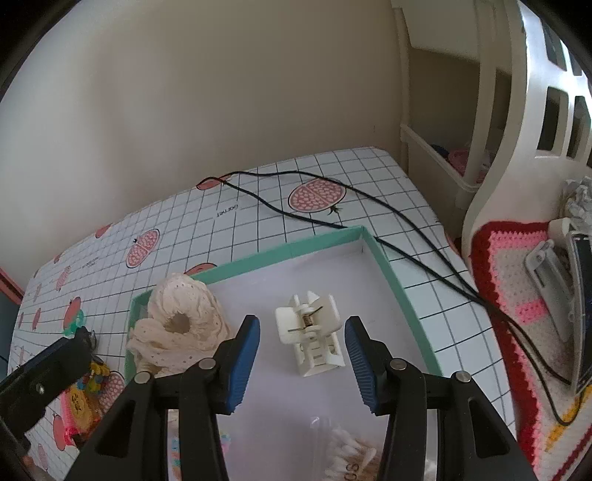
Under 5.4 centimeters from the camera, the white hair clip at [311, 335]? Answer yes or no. no
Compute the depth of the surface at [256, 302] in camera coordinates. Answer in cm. around 18 centimeters
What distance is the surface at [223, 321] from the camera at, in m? around 0.17 meters
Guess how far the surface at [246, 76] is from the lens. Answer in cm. around 27 centimeters
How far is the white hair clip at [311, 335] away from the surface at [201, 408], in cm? around 8 centimeters
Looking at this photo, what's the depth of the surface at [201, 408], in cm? around 5 centimeters
